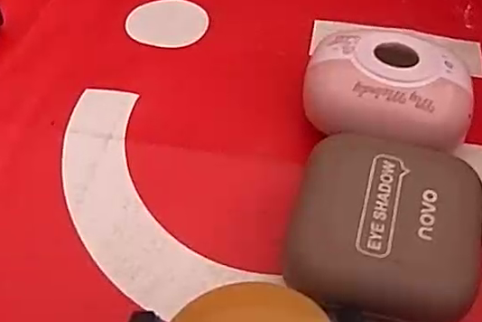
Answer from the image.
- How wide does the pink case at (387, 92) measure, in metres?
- Close to 0.050 m.
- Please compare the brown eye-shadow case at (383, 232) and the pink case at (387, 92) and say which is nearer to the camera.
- The brown eye-shadow case is nearer the lens.
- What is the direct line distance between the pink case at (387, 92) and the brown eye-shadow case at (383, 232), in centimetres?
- Roughly 4.2 cm in a straight line.
